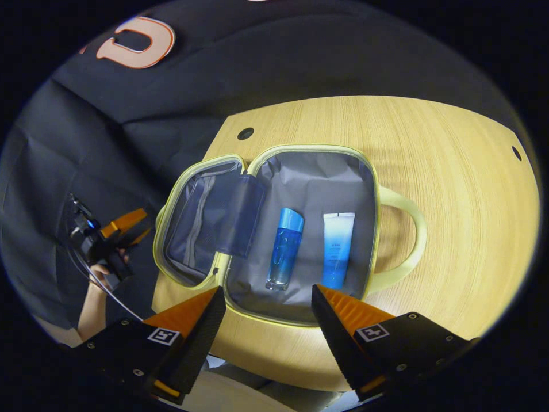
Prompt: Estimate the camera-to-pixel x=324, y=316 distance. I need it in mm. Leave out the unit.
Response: 101

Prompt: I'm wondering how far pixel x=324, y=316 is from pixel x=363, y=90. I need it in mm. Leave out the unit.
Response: 513

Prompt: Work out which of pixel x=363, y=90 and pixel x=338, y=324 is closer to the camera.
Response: pixel x=338, y=324

